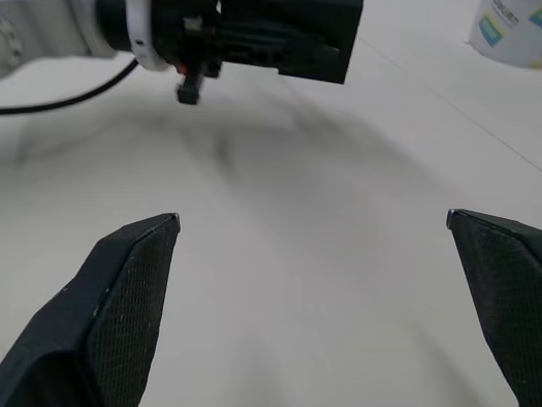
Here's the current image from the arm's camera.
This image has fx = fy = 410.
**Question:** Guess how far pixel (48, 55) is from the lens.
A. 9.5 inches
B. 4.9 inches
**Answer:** A. 9.5 inches

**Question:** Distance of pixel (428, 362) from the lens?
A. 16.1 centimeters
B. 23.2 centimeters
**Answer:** A. 16.1 centimeters

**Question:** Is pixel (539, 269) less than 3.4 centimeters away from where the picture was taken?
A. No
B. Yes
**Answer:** A. No

